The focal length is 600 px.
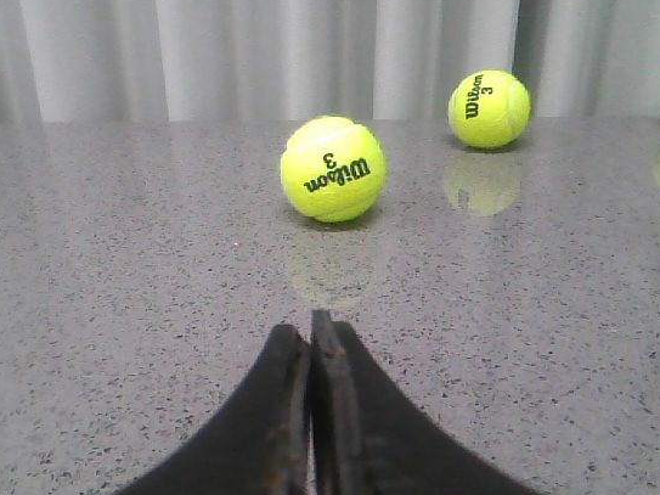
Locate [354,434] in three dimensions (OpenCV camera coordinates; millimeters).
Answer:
(3, 23, 75)

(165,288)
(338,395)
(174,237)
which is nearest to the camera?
(338,395)

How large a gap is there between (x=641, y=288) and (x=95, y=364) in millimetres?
262

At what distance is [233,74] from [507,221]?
380 mm

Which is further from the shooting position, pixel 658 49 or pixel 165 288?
pixel 658 49

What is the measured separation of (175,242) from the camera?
36.3cm

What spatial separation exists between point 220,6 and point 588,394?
52.9cm

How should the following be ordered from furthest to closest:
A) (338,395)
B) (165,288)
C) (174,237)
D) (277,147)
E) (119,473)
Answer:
(277,147), (174,237), (165,288), (119,473), (338,395)

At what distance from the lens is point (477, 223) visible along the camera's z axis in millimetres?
388

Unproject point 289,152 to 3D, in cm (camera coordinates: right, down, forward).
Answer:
(-2.5, -5.8, 36.5)

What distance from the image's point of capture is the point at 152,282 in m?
0.316

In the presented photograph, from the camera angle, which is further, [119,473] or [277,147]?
[277,147]

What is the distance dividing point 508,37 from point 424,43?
3.24 inches

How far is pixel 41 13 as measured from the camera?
1.951 ft

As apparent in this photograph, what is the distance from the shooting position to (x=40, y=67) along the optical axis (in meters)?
0.616

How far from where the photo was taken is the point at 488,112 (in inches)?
19.45

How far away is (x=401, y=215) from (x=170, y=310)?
174 mm

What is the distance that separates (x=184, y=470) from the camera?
6.4 cm

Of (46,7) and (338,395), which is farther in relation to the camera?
(46,7)

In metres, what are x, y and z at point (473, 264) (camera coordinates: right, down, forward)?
(0.079, 0.009, 0.335)

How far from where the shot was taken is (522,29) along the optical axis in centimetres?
62.7

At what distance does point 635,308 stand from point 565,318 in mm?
36

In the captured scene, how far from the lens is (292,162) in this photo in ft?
1.183
